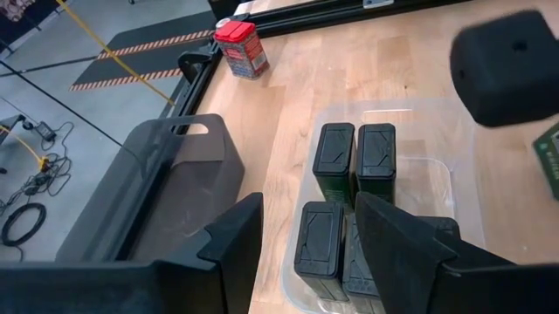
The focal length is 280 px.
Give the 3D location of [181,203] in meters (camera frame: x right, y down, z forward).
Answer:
(-0.134, 0.059, 0.377)

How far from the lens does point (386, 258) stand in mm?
79

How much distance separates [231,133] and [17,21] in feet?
18.628

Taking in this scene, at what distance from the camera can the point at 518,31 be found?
0.150m

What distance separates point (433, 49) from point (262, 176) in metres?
0.312

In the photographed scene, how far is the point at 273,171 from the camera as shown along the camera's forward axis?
36.5 centimetres

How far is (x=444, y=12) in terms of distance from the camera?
45.5cm

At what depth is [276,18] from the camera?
584 mm

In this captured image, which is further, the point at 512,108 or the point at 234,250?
the point at 512,108

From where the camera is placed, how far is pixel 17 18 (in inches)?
162.89

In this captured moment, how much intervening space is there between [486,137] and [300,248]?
25.0 centimetres

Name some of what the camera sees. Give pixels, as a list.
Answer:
- clear tray (454,188)

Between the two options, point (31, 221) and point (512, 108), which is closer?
point (512, 108)

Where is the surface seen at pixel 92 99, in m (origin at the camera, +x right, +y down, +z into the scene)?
(-1.731, -0.546, 2.559)

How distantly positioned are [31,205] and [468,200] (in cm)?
250.5

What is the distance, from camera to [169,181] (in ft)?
1.335

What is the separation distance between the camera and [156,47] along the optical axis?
2803mm

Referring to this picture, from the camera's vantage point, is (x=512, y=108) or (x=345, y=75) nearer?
(x=512, y=108)
